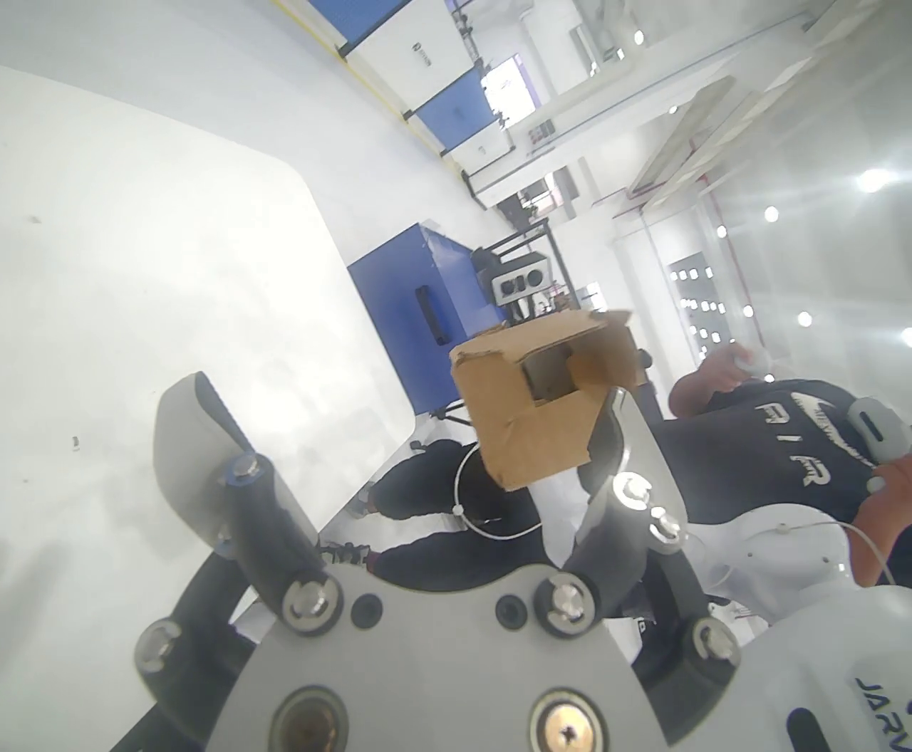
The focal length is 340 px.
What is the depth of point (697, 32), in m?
3.871
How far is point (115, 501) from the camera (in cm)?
26.5
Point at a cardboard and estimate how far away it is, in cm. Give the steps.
Location: (590, 351)
Edge pixels: (471, 420), (638, 361)
Apparent span = √((638 − 471)² + (420 − 361)²) = 177 px
Physical span ≈ 8.6 cm
Distance = focal length × physical span / apparent span = 340 × 8.6 / 177 = 16.5 cm
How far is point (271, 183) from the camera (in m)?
0.595
